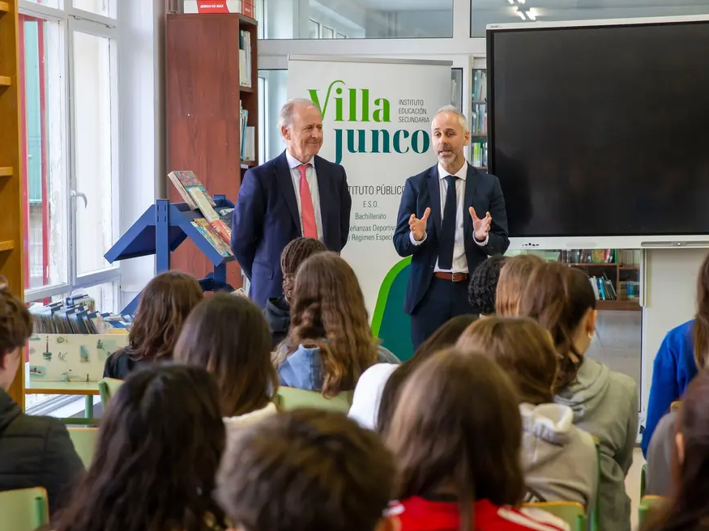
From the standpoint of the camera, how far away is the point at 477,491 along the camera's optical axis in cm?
144

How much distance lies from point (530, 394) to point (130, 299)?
4940 mm

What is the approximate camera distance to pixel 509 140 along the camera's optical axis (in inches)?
194

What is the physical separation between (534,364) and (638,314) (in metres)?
7.34

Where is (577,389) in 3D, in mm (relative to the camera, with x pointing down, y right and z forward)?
(306, 549, 2359)

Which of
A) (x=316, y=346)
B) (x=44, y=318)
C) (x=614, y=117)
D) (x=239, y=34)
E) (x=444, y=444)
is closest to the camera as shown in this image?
(x=444, y=444)

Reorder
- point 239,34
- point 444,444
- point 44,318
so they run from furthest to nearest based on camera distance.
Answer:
point 239,34, point 44,318, point 444,444

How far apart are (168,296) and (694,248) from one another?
314 centimetres

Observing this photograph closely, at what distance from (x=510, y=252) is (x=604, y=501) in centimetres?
466

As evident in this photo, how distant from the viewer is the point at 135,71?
6359 mm

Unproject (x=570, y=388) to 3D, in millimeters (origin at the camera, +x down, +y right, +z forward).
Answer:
(304, 532, 2355)

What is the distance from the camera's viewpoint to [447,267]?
433cm

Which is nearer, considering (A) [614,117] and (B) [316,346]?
(B) [316,346]

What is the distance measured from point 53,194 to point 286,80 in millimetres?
2186

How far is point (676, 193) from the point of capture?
16.1 ft

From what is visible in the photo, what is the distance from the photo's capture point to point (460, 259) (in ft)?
14.2

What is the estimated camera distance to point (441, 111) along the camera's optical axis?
175 inches

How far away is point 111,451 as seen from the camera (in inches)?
55.8

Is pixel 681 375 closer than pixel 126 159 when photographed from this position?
Yes

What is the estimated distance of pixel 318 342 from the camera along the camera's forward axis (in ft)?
9.13

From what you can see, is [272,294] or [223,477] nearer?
[223,477]

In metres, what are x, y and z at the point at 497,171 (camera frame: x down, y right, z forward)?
(-0.49, 0.74, 4.94)

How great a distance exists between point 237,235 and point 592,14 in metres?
3.52
